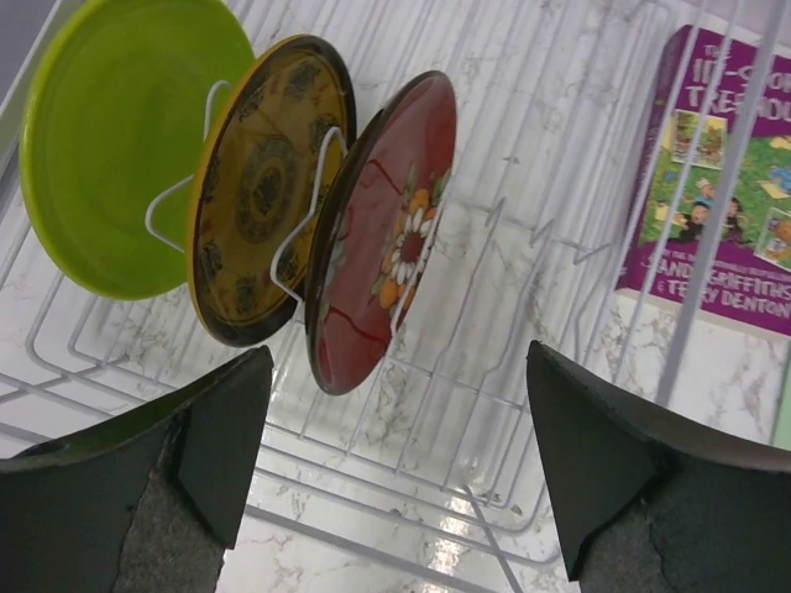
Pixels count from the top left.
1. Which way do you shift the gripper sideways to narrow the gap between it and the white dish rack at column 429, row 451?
right
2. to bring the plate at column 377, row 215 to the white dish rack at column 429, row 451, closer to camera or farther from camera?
farther
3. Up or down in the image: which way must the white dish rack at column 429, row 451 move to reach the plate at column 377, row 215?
up
